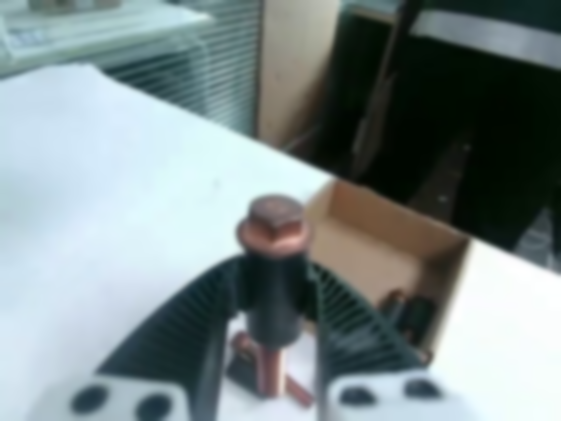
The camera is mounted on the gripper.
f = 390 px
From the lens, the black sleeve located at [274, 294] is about 125 millimetres away.
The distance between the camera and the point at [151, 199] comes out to 434 millimetres.
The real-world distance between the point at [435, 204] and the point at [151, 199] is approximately 1009 millimetres.
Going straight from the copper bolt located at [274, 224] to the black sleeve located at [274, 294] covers 26 millimetres.
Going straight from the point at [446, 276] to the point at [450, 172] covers 867 millimetres.
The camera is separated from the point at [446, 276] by 392 millimetres.
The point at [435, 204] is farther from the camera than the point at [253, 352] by 941 millimetres.
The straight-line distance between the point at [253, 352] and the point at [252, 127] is 984 millimetres.
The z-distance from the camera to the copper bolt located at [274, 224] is 113 millimetres.
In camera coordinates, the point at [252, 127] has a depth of 1209 millimetres.
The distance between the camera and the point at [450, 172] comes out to 1176 millimetres.
